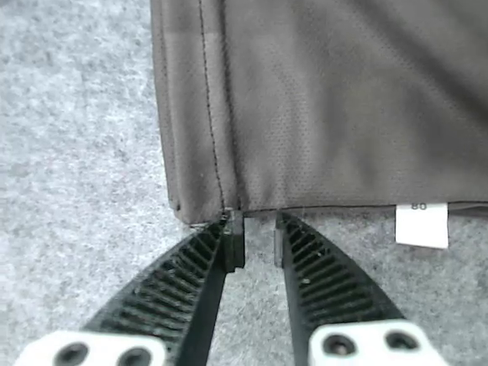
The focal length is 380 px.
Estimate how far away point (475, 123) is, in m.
0.124
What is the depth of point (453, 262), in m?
0.133
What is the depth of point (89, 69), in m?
0.130
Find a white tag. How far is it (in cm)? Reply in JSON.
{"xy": [421, 222], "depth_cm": 12.9}
